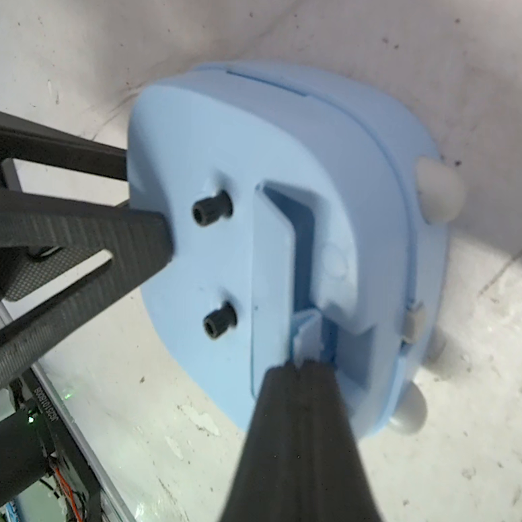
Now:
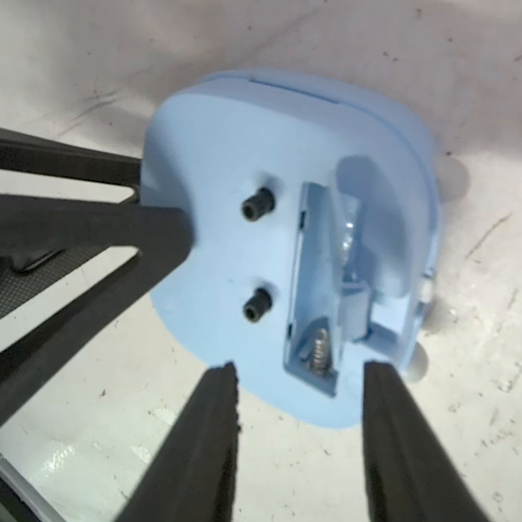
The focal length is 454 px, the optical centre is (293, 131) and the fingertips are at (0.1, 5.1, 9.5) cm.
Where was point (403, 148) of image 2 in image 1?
[374, 152]
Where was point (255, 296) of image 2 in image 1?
[219, 310]
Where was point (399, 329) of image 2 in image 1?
[367, 366]
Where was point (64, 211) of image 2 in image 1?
[30, 207]
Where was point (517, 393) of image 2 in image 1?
out of view
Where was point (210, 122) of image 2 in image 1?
[176, 115]
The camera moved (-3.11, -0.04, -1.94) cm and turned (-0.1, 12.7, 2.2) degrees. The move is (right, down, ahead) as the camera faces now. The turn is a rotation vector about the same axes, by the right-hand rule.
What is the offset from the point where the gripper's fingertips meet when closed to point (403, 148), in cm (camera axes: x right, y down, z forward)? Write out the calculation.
In image 1: (374, 152)
Lens distortion: small
With the camera's turn undone = (374, 152) rotated by (0.1, -12.7, -2.2) degrees = (273, 150)
Disparity in x = 273 - 403 = -130 px
Pixels from centre = 273 - 293 = -20 px
Depth = (focal length * move right - pixels from centre * move ahead) / disparity = (454 * (-3.11) - (-20) * (-1.94)) / (-130) = (-1411.94 - 38.8) / (-130) = -1450.74 / (-130) = 11.2 cm
Right of the camera = (x - centre x) * depth / focal length = (403 - 293) * 11.2 / 454 = 2.7 cm
Down from the camera = (y - centre y) * depth / focal length = (148 - 131) * 11.2 / 454 = 0.4 cm
From the fingertips = (right, down, depth) - fingertips = (2.7, 0.4, 11.2) - (0.1, 5.1, 9.5) = (2.6, -4.7, 1.7) cm
Is that point where the fingertips would close? no
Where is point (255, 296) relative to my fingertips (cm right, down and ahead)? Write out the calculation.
In image 1: (219, 310)
Lens distortion: small
With the camera's turn undone = (219, 310) rotated by (0.1, -12.7, -2.2) degrees = (118, 325)
Disparity in x = 118 - 255 = -137 px
Pixels from centre = 118 - 293 = -175 px
Depth = (focal length * move right - pixels from centre * move ahead) / disparity = (454 * (-3.11) - (-175) * (-1.94)) / (-137) = (-1411.94 - 339.5) / (-137) = -1751.44 / (-137) = 12.8 cm
Right of the camera ~ -1.1 cm
Down from the camera ~ 4.3 cm
From the fingertips = (right, down, depth) - fingertips = (-1.1, 4.3, 12.8) - (0.1, 5.1, 9.5) = (-1.2, -0.8, 3.3) cm
Is that point where the fingertips would close? no
